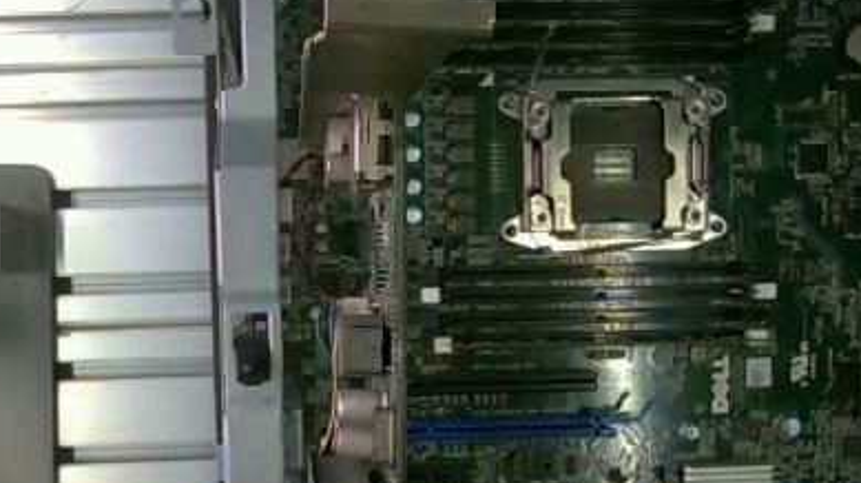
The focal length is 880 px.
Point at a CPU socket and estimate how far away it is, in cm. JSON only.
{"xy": [616, 149], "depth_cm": 38.4}
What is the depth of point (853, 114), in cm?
38.8
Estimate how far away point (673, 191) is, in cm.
38.5
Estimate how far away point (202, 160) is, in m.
0.402
